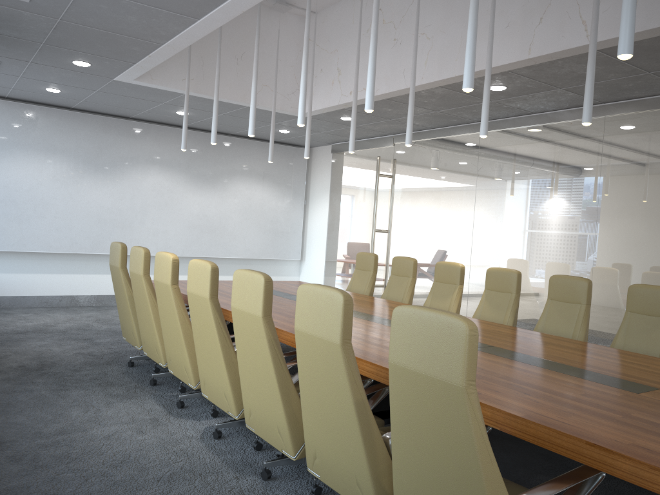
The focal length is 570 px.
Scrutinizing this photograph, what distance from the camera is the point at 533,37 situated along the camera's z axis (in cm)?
554

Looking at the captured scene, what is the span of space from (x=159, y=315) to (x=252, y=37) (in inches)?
197

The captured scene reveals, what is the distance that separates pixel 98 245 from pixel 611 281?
27.3 feet

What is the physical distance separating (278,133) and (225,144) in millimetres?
1212

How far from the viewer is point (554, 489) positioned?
7.64 ft

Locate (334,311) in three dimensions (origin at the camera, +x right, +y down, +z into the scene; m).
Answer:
(0.02, 0.31, 2.80)

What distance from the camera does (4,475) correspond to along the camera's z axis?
363 cm

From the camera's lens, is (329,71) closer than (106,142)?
Yes

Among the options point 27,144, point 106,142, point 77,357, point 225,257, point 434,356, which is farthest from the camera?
point 225,257

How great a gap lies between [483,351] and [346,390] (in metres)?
1.67

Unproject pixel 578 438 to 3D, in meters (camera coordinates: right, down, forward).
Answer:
(1.04, 0.80, 2.40)

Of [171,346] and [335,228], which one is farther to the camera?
[335,228]

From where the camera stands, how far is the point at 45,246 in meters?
9.81

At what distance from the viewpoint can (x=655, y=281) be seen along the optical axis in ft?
21.7

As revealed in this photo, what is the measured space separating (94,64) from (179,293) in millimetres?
3746

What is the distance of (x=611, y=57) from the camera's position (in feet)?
17.7

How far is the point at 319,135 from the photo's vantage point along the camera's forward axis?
36.4 ft

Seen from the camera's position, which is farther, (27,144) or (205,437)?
(27,144)

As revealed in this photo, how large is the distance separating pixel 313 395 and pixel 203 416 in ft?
7.33

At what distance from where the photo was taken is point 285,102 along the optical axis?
889 cm

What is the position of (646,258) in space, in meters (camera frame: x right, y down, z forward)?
(3.71, 0.12, 6.70)

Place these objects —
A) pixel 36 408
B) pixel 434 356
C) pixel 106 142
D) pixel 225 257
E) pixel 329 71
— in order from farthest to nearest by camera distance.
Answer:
pixel 225 257 > pixel 106 142 > pixel 329 71 > pixel 36 408 > pixel 434 356

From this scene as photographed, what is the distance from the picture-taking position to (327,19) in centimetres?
851
